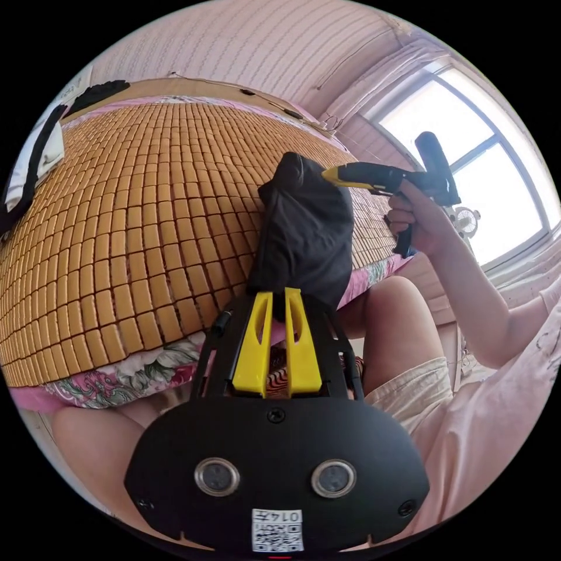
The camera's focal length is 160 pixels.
Prompt: How far apart, point to point, are point <220, 152> and point <361, 253> in cm? A rough figure will do. Just the number.
Response: 53

Prompt: Is point <197, 283> or point <235, 208> the nearer one?
Response: point <197, 283>

Prompt: What is the depth value of point <220, 152> in cm? A rough figure will do. Just the number.
Response: 35

Prompt: Estimate depth: point <408, 303>. Use cm. A rough figure will do. Just the number.
Response: 37

